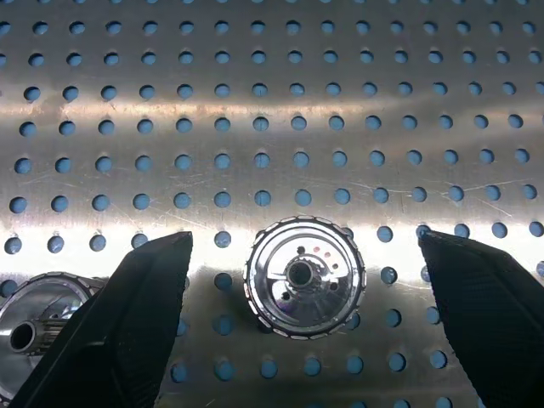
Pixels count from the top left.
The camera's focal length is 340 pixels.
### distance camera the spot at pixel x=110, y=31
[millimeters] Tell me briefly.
Looks like 188 mm.

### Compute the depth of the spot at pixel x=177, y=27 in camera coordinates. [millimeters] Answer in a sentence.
It's about 189 mm away.

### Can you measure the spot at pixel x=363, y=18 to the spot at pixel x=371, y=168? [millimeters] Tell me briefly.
Roughly 96 mm in a straight line.

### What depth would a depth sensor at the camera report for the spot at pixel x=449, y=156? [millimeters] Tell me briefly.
180 mm from the camera.

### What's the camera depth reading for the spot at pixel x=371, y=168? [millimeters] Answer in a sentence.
I'd estimate 175 mm.

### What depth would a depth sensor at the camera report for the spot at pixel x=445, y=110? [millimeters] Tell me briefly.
About 187 mm.

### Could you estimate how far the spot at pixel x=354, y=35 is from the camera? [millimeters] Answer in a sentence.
That's 195 mm.

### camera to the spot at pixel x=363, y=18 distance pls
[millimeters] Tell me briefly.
198 mm or so.

